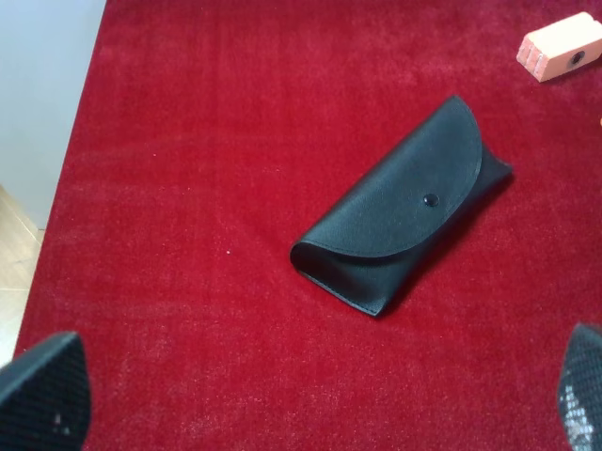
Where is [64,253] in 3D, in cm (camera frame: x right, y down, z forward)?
(-16.6, 2.2, 40.7)

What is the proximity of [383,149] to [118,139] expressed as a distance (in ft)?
0.694

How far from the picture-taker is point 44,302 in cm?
38.8

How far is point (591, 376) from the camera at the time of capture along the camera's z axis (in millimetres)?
102

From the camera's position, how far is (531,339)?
36.7 cm

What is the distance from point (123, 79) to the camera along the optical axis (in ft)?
1.626

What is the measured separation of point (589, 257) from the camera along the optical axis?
397 mm

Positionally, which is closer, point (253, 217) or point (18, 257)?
point (253, 217)

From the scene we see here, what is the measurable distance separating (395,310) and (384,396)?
5.7 cm

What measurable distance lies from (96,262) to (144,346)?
74mm

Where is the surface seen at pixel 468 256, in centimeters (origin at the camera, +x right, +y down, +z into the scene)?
(11.7, 2.4, 39.9)

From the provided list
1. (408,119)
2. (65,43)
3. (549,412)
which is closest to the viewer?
(549,412)

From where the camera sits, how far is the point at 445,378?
35.6cm

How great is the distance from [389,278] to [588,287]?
135 millimetres

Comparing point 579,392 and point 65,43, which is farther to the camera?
point 65,43

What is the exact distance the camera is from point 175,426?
1.130 feet

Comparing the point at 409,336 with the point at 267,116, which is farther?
the point at 267,116

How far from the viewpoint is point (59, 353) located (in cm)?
10.0

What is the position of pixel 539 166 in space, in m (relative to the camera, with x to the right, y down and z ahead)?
(0.181, -0.042, 0.437)

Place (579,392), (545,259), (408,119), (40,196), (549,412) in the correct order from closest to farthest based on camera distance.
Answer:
(579,392), (549,412), (545,259), (408,119), (40,196)

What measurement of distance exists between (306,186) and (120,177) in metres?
0.142

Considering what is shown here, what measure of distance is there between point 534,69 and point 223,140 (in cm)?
26.3

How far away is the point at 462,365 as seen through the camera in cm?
36.0
